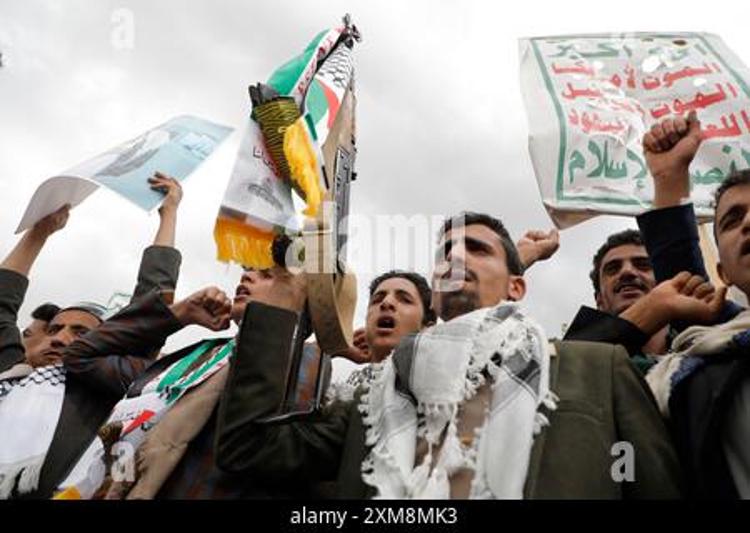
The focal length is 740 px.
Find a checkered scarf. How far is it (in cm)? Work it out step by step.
Location: (439, 400)
Edges: (375, 487), (537, 325)
Size in pixels = sqrt((537 - 375)**2 + (487 - 325)**2) = 229 px
Actual size ~ 44.1 cm
Distance from the camera = focal length * actual size / size in pixels = 740 * 44.1 / 229 = 142.5 cm
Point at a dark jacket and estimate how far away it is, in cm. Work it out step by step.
Location: (344, 447)
Edges: (220, 410), (667, 437)
Size in pixels = sqrt((667 - 220)**2 + (437 - 410)**2) = 448 px
Actual size ~ 88.5 cm
Distance from the camera = focal length * actual size / size in pixels = 740 * 88.5 / 448 = 146.2 cm
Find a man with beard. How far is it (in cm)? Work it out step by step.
Location: (457, 400)
Edges: (227, 387), (657, 410)
Size in pixels = sqrt((657 - 227)**2 + (410 - 387)**2) = 431 px
Actual size ~ 83.9 cm
Distance from the camera = focal length * actual size / size in pixels = 740 * 83.9 / 431 = 144.1 cm
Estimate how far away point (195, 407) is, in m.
1.690
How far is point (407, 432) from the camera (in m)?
1.409
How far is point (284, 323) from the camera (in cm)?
162.3
